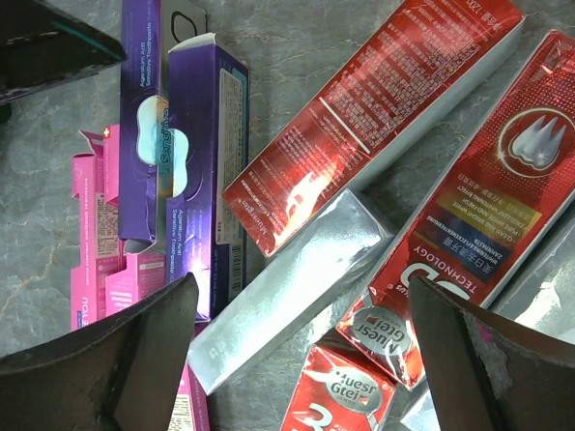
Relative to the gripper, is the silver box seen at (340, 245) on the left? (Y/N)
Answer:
N
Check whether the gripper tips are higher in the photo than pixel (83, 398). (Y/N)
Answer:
Y
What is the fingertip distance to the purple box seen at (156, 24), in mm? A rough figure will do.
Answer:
approx. 227 millimetres
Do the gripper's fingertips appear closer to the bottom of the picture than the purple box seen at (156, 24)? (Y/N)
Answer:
Y
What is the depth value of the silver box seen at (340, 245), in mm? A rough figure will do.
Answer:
approx. 220 millimetres
